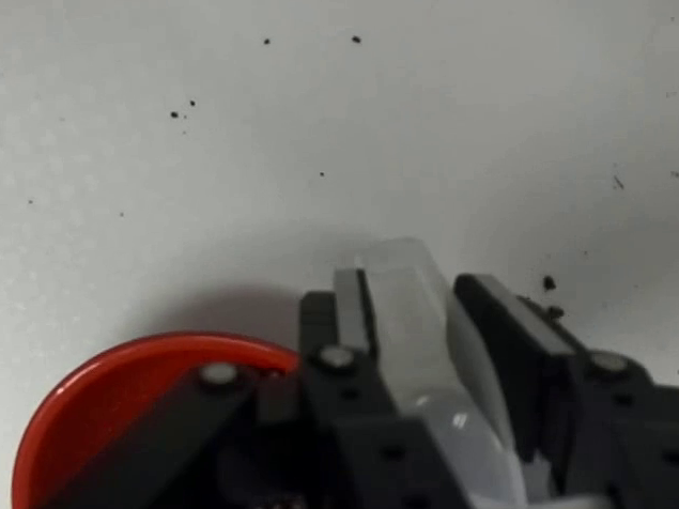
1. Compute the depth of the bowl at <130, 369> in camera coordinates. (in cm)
Maybe 30.7 cm.
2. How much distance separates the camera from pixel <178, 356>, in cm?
The camera is 31.2 cm from pixel <178, 356>.
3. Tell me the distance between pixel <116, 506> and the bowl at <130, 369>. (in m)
Best guess: 0.221 m.
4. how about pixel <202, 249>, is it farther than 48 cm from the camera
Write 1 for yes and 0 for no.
0
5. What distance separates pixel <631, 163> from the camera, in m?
It's about 0.309 m away.
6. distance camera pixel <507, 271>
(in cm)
That's 32.5 cm.
